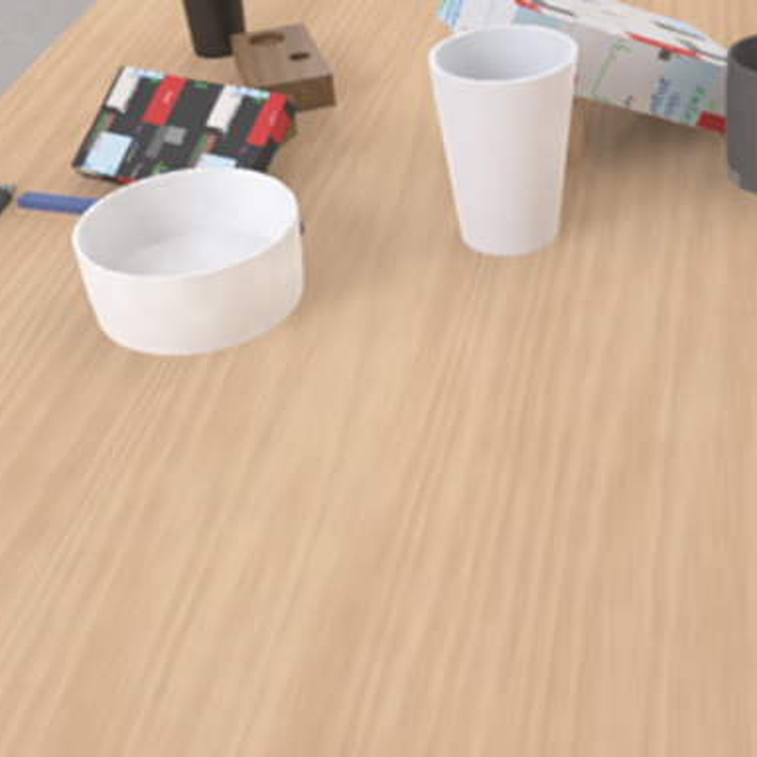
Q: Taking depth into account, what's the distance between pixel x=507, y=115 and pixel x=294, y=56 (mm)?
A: 310
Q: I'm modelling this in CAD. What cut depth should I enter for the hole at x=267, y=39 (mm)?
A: 6
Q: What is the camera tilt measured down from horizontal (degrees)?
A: 35
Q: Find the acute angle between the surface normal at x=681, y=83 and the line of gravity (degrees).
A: 90
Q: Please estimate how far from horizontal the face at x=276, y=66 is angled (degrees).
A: 0
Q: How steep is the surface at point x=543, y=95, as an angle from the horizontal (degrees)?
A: 84
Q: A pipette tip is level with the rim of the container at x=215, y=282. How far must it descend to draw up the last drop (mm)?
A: 39
